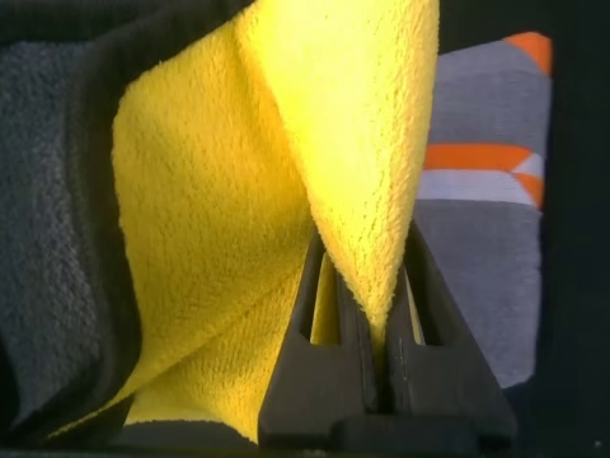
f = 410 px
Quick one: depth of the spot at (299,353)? approximately 3.1 inches
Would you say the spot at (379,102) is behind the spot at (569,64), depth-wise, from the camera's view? no
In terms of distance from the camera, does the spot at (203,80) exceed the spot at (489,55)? no
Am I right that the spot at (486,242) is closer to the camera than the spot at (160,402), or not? no
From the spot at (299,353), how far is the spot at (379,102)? approximately 2.2 inches
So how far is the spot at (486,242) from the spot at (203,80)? approximately 7.5 inches
